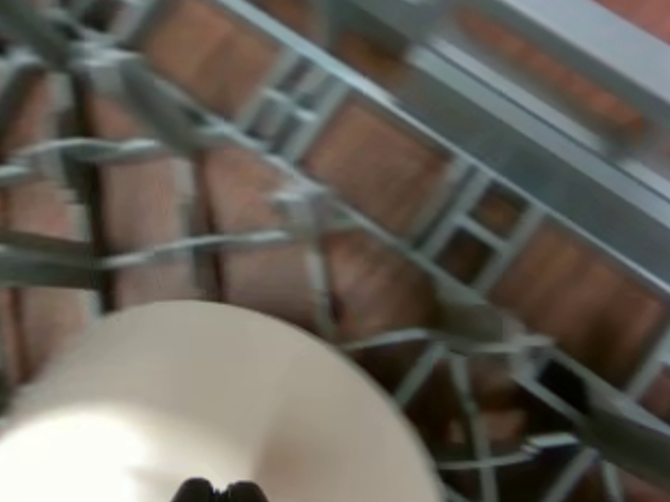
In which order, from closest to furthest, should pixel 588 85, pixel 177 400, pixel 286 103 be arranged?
pixel 177 400
pixel 588 85
pixel 286 103

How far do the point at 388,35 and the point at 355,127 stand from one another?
36mm

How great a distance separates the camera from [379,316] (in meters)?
0.23

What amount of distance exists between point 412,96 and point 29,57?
126 mm

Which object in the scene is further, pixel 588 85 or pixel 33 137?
pixel 33 137

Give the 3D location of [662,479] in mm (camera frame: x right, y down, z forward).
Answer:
(73, 52, 172)

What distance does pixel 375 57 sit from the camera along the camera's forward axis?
0.23 m

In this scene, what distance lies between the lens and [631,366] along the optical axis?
22.9 centimetres

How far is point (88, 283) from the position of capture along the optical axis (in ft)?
0.69

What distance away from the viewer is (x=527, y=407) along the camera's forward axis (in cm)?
22.7

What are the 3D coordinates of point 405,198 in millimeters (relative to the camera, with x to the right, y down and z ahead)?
(22, -17, 236)

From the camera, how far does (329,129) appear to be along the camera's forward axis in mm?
236

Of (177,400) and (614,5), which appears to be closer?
(177,400)

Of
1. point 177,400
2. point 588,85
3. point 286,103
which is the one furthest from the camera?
point 286,103

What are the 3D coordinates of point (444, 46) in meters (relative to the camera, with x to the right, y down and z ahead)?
(0.026, -0.049, 0.177)

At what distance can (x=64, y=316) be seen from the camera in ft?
0.76

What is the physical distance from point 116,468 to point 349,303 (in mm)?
123

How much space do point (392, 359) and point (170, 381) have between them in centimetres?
10.6

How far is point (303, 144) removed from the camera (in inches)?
8.79

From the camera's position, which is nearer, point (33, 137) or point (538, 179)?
point (538, 179)

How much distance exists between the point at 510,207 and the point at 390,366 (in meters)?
0.06

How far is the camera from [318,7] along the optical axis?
0.662 feet

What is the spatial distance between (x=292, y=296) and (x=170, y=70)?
0.09m
